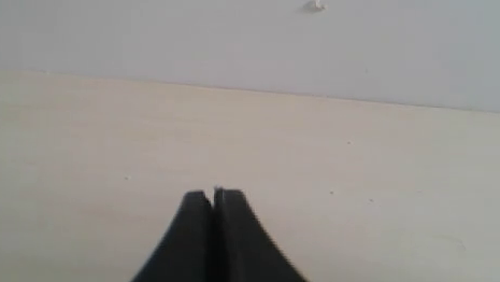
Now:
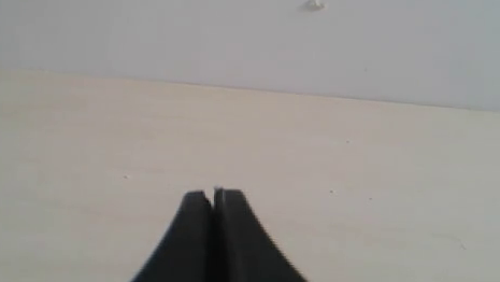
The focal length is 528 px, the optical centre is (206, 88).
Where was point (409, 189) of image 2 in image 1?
[409, 191]
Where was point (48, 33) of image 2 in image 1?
[48, 35]
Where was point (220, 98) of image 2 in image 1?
[220, 99]
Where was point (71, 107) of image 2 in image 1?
[71, 108]
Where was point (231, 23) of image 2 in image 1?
[231, 24]
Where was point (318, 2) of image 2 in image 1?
[318, 3]
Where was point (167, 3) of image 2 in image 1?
[167, 5]
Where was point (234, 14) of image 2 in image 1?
[234, 15]
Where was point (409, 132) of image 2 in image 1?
[409, 134]
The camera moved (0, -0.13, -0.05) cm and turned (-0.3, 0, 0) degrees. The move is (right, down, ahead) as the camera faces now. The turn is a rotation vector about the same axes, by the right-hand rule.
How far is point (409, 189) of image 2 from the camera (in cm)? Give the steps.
In image 1: (409, 191)
Lens distortion: small
With the camera's turn undone = (409, 191) rotated by (0.3, 0, 0) degrees = (409, 188)
Shift in y = 188 - 189 = -1 px, too small to triangulate
Estimated depth ≈ 54.7 cm
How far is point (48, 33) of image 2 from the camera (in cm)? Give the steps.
In image 1: (48, 35)
Lens distortion: small
With the camera's turn undone = (48, 35) rotated by (0.3, 0, 0) degrees = (48, 32)
Shift in y = 32 - 33 = -1 px, too small to triangulate
Estimated depth ≈ 70.7 cm
